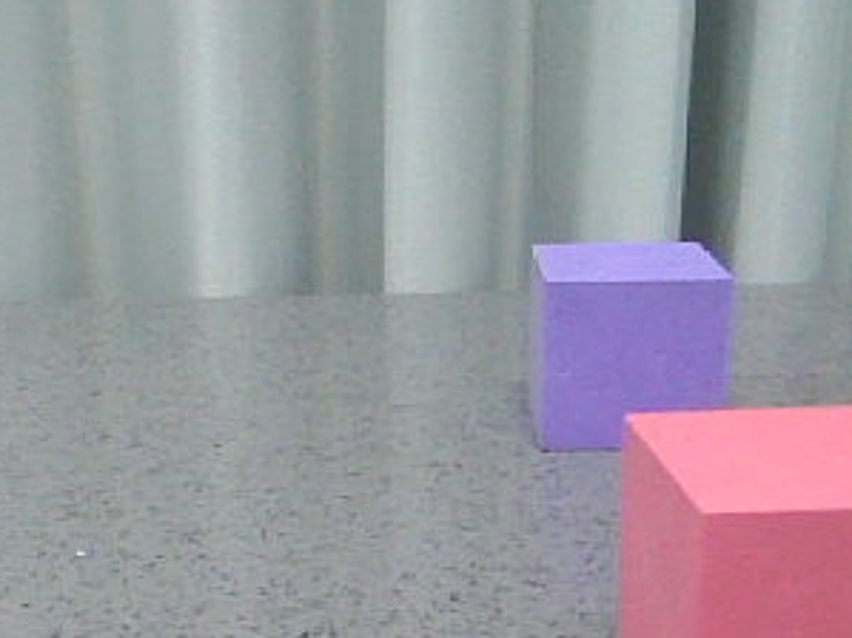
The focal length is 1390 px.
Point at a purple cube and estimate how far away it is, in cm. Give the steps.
Position in the image: (634, 317)
Edge pixels: (534, 346), (728, 346)
Size in pixels = 728 - 534 = 194 px
True size ≈ 6.3 cm
Distance from the camera = focal length · true size / size in pixels = 1390 · 6.3 / 194 = 45.1 cm
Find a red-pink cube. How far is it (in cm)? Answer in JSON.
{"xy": [810, 553], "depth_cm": 27.3}
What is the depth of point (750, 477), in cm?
28.6
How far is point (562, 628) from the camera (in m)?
0.355
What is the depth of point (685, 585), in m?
0.285
